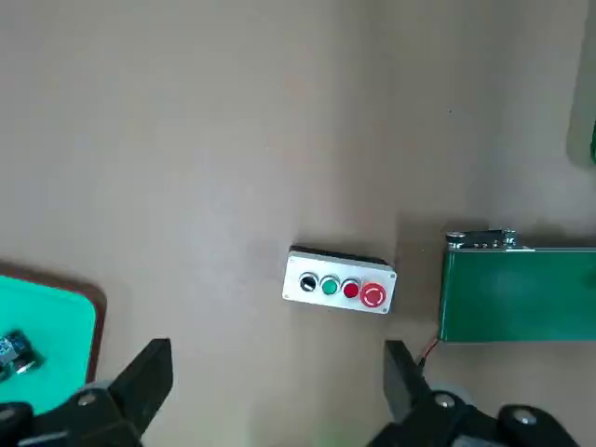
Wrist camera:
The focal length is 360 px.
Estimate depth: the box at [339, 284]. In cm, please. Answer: 55.3 cm
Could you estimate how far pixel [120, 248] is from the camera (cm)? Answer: 61.3 cm
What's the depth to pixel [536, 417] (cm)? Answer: 8.7 cm
